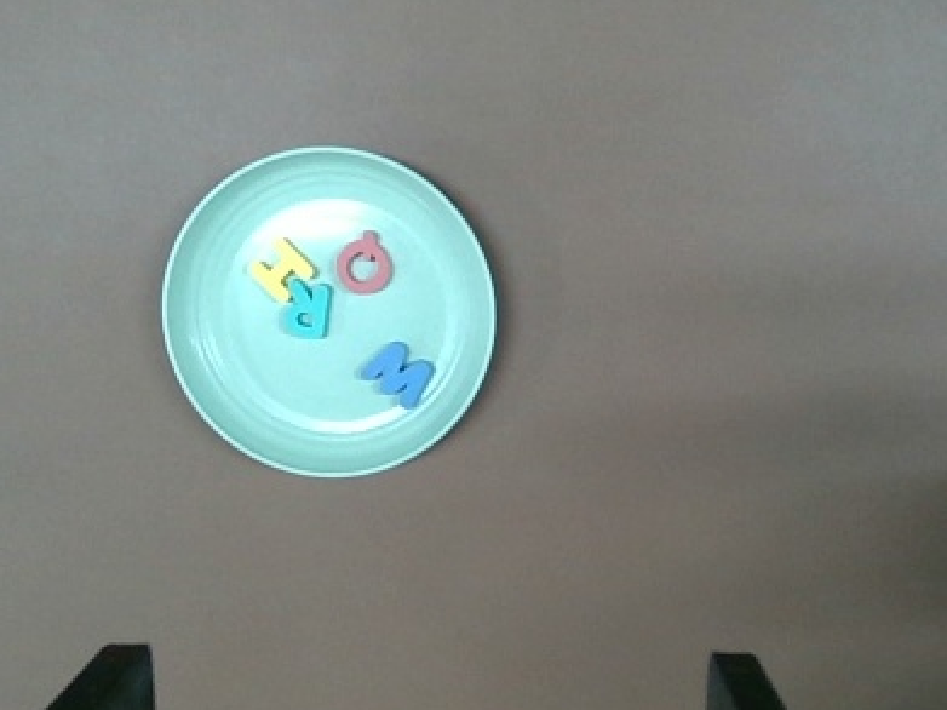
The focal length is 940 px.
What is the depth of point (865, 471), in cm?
60.9
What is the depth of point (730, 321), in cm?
59.3
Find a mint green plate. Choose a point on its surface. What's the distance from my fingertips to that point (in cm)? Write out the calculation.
Where the fingertips would meet: at (433, 699), depth ≈ 16.4 cm
Mint green plate: at (335, 405), depth ≈ 59.0 cm
Ahead = object depth - fingertip depth = 59.0 - 16.4 = 42.6 cm
Right of the fingertips ≈ -8.8 cm
Down from the fingertips ≈ -2.4 cm
Straight-line distance = √(ahead² + right² + down²) = √(42.6² + (-8.8)² + (-2.4)²) = 43.6 cm
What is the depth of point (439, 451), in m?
0.605
